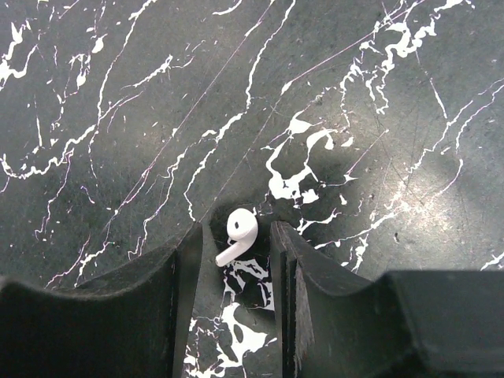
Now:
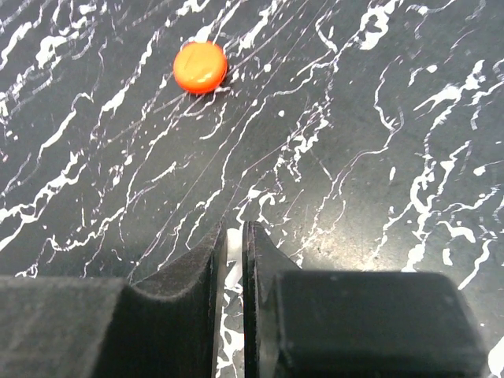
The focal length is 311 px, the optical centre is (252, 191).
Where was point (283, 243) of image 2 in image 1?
[337, 217]
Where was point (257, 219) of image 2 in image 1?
[300, 171]
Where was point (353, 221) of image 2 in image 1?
[470, 199]
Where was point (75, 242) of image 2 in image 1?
[33, 168]
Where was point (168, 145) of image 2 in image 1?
[160, 22]
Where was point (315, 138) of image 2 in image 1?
[430, 31]
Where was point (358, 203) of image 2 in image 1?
[488, 168]
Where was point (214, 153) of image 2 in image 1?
[237, 44]
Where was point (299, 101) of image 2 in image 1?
out of view
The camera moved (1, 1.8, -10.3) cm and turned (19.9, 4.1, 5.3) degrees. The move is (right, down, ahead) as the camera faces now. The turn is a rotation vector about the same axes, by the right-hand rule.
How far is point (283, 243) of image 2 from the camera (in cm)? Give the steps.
Same point in image 1: (337, 217)
Lens distortion: small
Corrected for the turn = (337, 217) rotated by (-19.9, -4.1, -5.3) degrees = (327, 324)
Parallax in y = 324 - 243 = 81 px
Pixels from centre = 324 - 191 = 133 px
Depth = (focal length · move down - pixels from centre · move ahead) / parallax = (311 · 1.8 - 133 · (-10.3)) / 81 = (559.8 - (-1369.9)) / 81 = 1929.7 / 81 = 23.8 cm
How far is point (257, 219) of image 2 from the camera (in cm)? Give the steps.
Same point in image 1: (300, 171)
Lens distortion: small
Corrected for the turn = (300, 171) rotated by (-19.9, -4.1, -5.3) degrees = (282, 278)
Parallax in y = 278 - 219 = 59 px
Pixels from centre = 278 - 191 = 87 px
Depth = (focal length · move down - pixels from centre · move ahead) / parallax = (311 · 1.8 - 87 · (-10.3)) / 59 = (559.8 - (-896.1)) / 59 = 1455.9 / 59 = 24.7 cm
